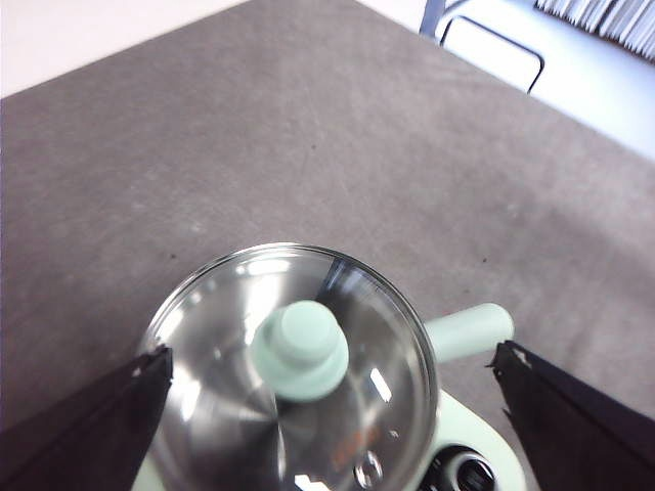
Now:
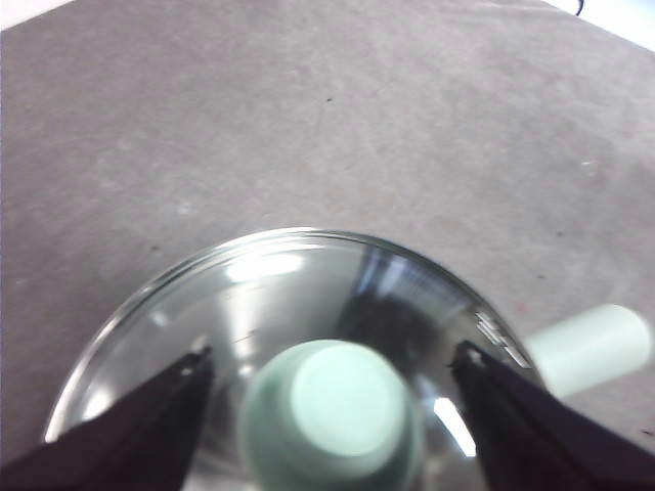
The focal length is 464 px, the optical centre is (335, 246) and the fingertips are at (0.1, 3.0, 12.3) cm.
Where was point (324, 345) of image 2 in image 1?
[300, 301]
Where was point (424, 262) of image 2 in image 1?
[369, 270]
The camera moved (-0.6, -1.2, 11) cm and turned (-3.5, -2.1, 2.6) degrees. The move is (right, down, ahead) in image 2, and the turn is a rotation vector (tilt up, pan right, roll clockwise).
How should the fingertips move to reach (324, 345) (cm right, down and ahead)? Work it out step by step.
Same point in image 1: (300, 301)
Lens distortion: small
Without the rotation = (300, 301) rotated by (3.5, 2.1, -2.6) degrees = (319, 273)
Parallax in y = 273 − 345 = -72 px
Pixels from centre = 273 − 246 = 27 px
Depth = (focal length × move down − pixels from centre × move ahead) ÷ parallax = (464 × (-1.2) − 27 × 11) ÷ (-72) = (-556.8 − 297) ÷ (-72) = -853.8 ÷ (-72) = 11.9 cm
Right of the camera = (x − centre x) × depth ÷ focal length = (324 − 335) × 11.9 ÷ 464 = -0.3 cm
Down from the camera = (y − centre y) × depth ÷ focal length = (345 − 246) × 11.9 ÷ 464 = 2.5 cm
Offset = (right, down, depth) − fingertips = (-0.3, 2.5, 11.9) − (0.1, 3.0, 12.3) = (-0.4, -0.5, -0.4) cm
Between the fingers? yes
